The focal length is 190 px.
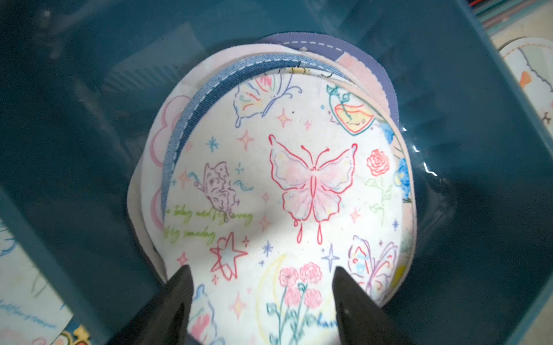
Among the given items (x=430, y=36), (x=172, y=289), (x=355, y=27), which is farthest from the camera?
(x=355, y=27)

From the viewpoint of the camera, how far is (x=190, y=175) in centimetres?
12.3

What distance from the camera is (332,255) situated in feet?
0.433

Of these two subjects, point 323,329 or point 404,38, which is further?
point 404,38

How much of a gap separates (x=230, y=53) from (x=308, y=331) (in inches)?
7.46

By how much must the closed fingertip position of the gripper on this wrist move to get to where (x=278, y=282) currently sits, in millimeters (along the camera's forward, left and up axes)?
(28, -5, -17)

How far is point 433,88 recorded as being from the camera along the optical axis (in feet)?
0.491

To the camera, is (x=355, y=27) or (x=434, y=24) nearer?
(x=434, y=24)

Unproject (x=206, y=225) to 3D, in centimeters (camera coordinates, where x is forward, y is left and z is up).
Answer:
(12.0, 4.0, -3.3)

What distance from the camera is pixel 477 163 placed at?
15.1 cm

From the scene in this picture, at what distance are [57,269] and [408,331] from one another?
0.208m

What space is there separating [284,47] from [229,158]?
0.302 feet

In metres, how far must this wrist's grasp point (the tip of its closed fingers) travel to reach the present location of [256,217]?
0.038

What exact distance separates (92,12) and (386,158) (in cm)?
24.1

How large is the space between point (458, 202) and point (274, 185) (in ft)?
0.545

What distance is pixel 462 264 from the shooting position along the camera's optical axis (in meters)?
0.146

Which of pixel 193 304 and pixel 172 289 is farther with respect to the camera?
pixel 193 304

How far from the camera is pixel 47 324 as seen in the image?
0.422 ft

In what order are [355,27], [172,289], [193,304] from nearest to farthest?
[172,289] < [193,304] < [355,27]

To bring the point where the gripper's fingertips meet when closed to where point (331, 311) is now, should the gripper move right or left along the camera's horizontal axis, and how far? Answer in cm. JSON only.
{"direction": "right", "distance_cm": 4.0}

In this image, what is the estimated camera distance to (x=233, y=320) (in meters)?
0.116

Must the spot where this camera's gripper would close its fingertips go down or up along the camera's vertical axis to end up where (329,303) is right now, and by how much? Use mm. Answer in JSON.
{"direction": "down", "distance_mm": 34}

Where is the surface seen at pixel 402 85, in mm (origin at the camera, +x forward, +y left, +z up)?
(165, -112, 67)

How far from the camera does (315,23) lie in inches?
6.98

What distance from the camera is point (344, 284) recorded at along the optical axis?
8.4 cm

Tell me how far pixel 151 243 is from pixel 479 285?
0.724 feet

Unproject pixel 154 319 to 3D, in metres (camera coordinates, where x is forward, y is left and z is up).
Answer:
(0.065, 0.039, -0.047)
